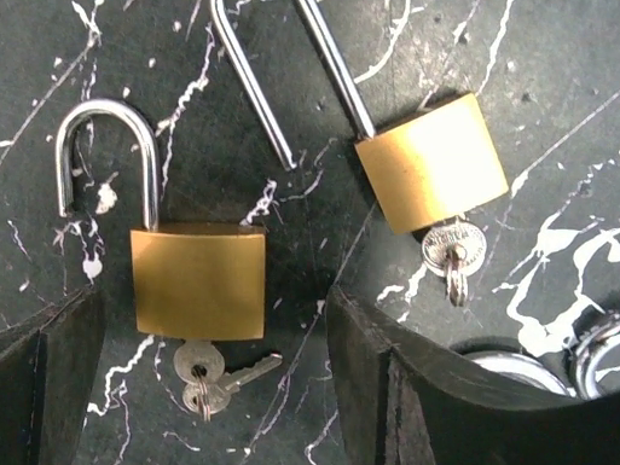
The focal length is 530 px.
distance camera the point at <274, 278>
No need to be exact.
approximately 0.15m
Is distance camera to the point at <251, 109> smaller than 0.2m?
yep
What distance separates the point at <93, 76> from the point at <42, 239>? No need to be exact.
approximately 0.05m
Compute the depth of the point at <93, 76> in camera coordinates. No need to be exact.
approximately 0.13m
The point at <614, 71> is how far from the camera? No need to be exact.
approximately 0.14m
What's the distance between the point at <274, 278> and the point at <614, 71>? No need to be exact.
approximately 0.10m
